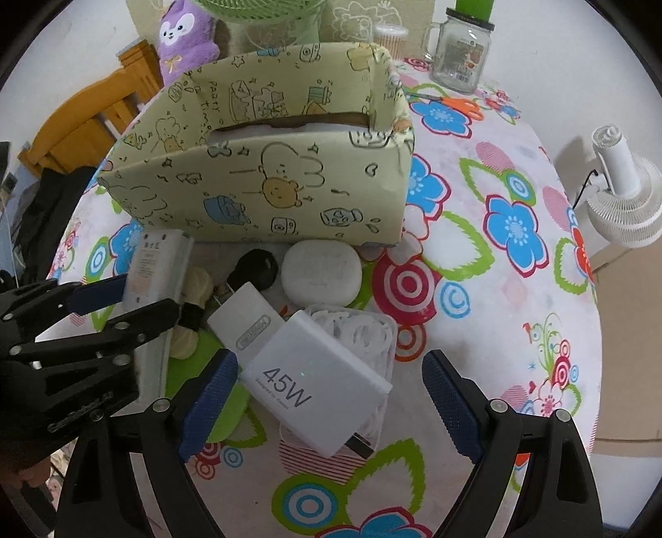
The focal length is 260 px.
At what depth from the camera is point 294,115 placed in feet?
0.700

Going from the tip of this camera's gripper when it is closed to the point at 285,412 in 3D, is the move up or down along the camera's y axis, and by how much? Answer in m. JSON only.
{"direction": "down", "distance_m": 0.018}

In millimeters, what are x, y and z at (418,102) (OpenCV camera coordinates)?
(116, -233, 254)

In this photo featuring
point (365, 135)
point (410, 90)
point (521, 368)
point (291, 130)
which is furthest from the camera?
point (410, 90)

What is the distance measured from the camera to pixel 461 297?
6.61 inches

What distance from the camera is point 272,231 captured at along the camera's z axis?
164 mm

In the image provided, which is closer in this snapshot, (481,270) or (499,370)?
(499,370)

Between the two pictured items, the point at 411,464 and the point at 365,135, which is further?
the point at 411,464

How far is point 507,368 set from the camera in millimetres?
148

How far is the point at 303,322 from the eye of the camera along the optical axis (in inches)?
4.38

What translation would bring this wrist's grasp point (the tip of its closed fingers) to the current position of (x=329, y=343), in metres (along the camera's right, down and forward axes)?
(-0.001, -0.010, -0.021)

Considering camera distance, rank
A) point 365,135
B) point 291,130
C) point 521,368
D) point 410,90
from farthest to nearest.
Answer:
1. point 410,90
2. point 291,130
3. point 521,368
4. point 365,135

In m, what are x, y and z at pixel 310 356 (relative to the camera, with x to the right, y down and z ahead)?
(-0.008, 0.031, 0.106)

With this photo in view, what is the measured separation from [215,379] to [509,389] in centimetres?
19.1

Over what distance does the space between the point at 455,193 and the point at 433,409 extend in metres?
0.180

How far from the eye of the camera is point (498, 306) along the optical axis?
0.164m

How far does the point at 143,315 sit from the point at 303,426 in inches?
3.85

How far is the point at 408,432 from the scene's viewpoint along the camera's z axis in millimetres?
140

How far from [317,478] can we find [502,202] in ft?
0.917

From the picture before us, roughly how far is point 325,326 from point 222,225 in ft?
0.314

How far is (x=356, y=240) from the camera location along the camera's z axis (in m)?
0.163

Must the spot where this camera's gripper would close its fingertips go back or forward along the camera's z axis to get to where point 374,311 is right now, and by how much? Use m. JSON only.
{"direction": "forward", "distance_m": 0.040}

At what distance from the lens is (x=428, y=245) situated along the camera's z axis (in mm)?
183

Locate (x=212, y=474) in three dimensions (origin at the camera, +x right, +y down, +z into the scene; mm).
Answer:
(-85, 139, 132)

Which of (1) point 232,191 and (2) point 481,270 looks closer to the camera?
(1) point 232,191

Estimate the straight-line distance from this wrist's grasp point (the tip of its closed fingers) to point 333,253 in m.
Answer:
0.066

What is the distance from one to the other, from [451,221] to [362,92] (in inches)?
5.64
